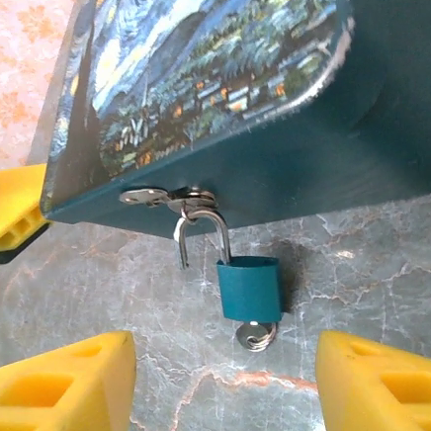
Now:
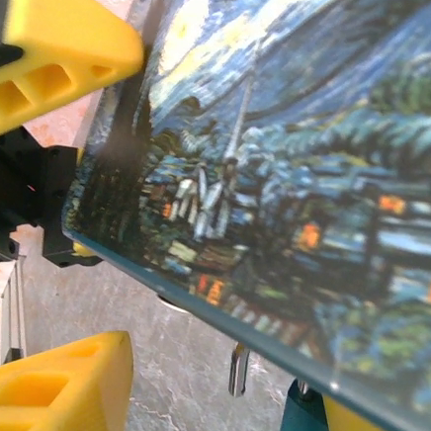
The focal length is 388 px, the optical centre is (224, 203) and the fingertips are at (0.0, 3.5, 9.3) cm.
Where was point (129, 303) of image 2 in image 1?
[98, 293]
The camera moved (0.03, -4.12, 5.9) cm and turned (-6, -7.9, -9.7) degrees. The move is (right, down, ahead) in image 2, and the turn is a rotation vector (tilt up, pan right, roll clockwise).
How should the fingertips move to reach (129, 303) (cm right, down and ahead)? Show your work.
Same point in image 1: (98, 293)
Lens distortion: small
Corrected for the turn = (98, 293) rotated by (6, 7.9, 9.7) degrees = (147, 232)
Disparity in y = 232 - 303 = -71 px
Pixels from centre = 232 - 203 = 29 px
Depth = (focal length * move down - pixels from centre * move ahead) / disparity = (388 * (-4.12) - 29 * 5.9) / (-71) = (-1598.56 - 171.1) / (-71) = -1769.66 / (-71) = 24.9 cm
Right of the camera = (x - centre x) * depth / focal length = (129 - 224) * 24.9 / 388 = -6.1 cm
Down from the camera = (y - centre y) * depth / focal length = (303 - 203) * 24.9 / 388 = 6.4 cm
From the fingertips = (right, down, depth) - fingertips = (-6.1, 6.4, 24.9) - (0.0, 3.5, 9.3) = (-6.1, 2.9, 15.6) cm
Between the fingers? no
